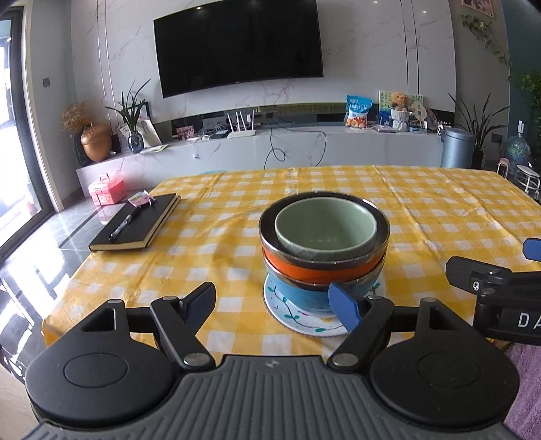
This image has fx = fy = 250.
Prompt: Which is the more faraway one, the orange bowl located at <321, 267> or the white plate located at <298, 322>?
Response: white plate

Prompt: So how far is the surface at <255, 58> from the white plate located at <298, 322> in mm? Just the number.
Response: 1673

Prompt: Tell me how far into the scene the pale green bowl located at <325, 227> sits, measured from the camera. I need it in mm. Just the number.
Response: 256

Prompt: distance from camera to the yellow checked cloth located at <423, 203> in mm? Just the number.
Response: 447

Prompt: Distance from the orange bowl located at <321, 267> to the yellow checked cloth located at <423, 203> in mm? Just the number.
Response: 386

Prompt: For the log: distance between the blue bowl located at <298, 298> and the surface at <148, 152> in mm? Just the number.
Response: 1809

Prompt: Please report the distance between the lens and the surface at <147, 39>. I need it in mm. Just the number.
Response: 1369

